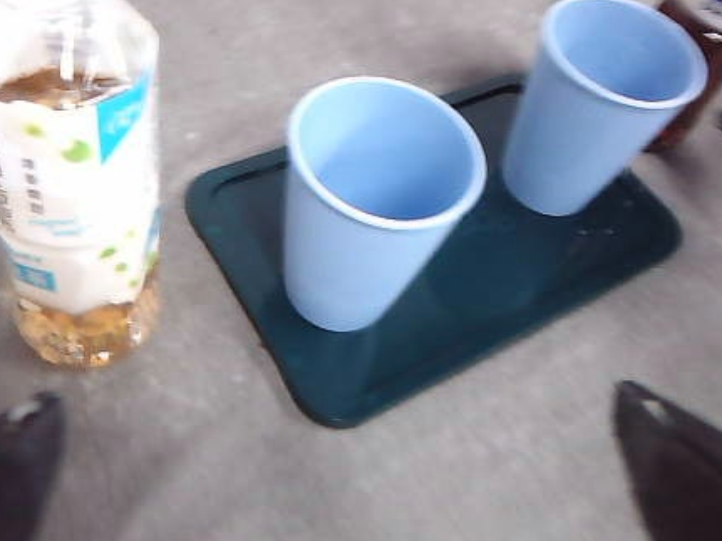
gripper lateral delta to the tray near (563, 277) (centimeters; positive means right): +13
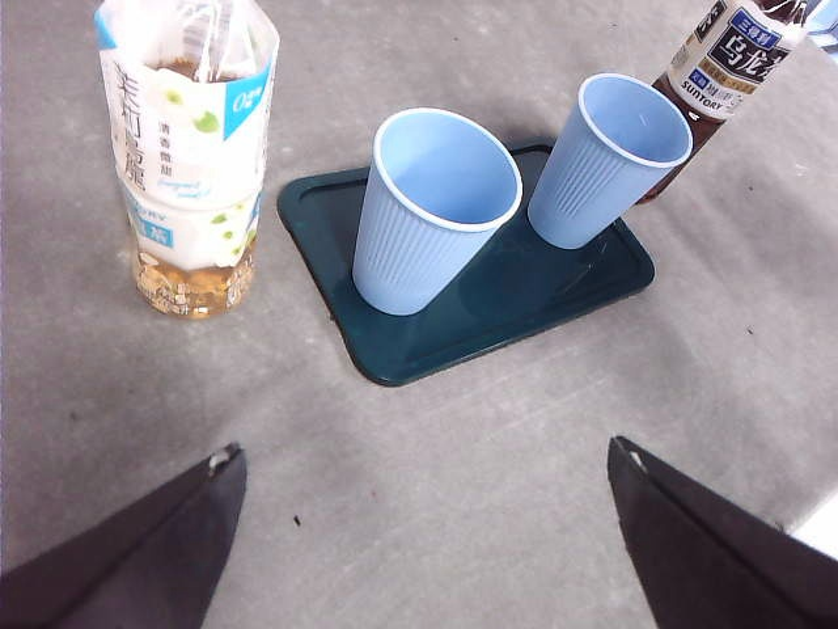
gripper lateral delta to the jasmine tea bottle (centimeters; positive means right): -9
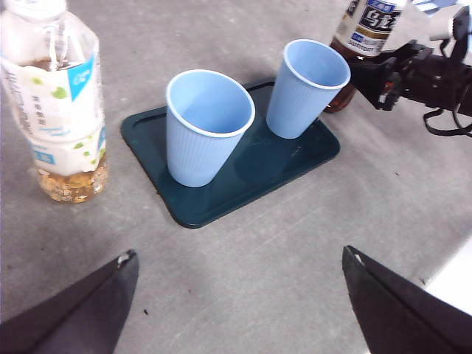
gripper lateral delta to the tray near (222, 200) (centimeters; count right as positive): -2
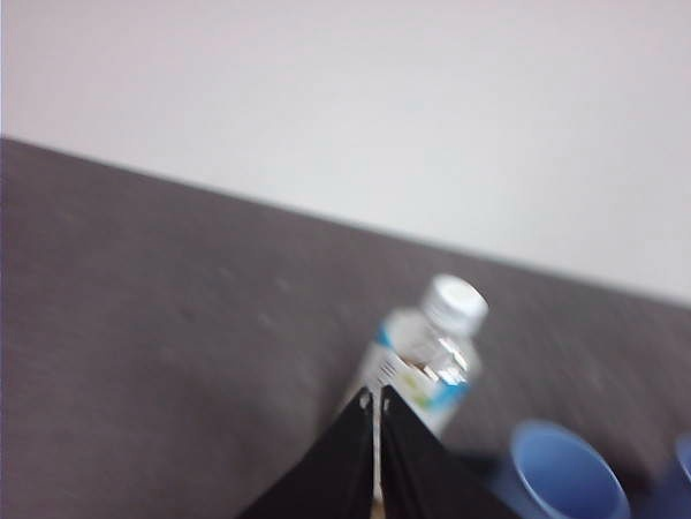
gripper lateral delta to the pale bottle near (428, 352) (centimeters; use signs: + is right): +3
